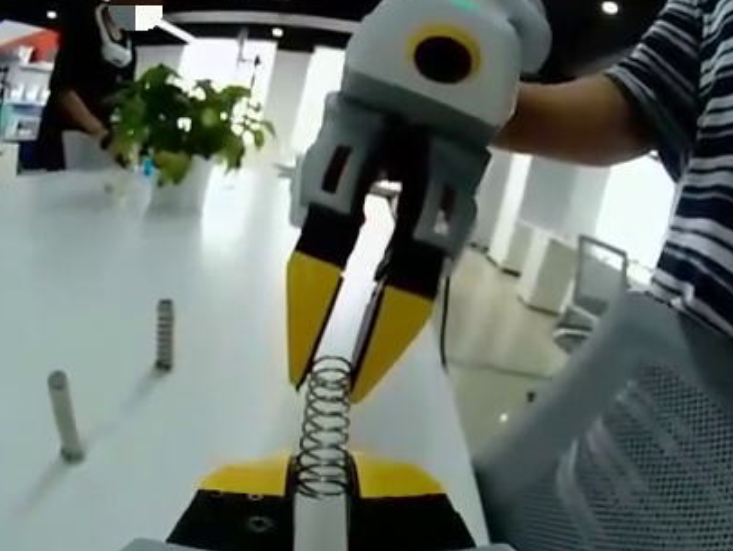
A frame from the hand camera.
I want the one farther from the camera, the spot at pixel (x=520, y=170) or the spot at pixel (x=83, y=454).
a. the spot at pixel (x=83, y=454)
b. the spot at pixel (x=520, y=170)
b. the spot at pixel (x=520, y=170)

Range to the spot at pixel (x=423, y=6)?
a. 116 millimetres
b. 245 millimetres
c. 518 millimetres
a. 116 millimetres

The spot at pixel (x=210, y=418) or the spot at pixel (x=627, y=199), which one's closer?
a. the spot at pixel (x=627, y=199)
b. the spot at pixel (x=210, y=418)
b. the spot at pixel (x=210, y=418)

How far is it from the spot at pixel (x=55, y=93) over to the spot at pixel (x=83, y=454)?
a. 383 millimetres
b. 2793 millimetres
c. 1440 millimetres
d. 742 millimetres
c. 1440 millimetres

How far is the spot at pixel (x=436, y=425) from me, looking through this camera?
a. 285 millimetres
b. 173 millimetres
a. 285 millimetres

